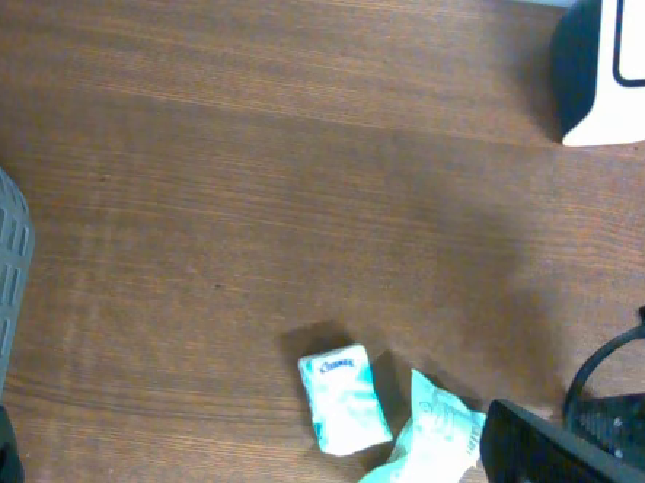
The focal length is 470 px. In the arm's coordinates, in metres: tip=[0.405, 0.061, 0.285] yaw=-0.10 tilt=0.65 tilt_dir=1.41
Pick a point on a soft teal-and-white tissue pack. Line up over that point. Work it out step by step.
Soft teal-and-white tissue pack: pixel (348, 421)
Spot straight below the gripper: (235, 373)
Error right in the image ≈ 0.084 m
Error up in the image ≈ -0.033 m
Image right, in the arm's axes = (cos(yaw), sin(yaw)) = (cos(-0.10), sin(-0.10)) = (0.995, -0.100)
Image up, in the arm's axes = (-sin(yaw), cos(yaw)) = (0.100, 0.995)
Move = error right · image right + error up · image up = 0.084 · (0.995, -0.100) + (-0.033) · (0.100, 0.995) = (0.080, -0.041) m
Goal = tip + move = (0.405, 0.061) + (0.080, -0.041) = (0.485, 0.020) m
Distance to move = √(0.080² + (-0.041)²) = 0.090 m
Lined up to begin with (within 0.02 m)? 0.090 ≥ 0.02, so no
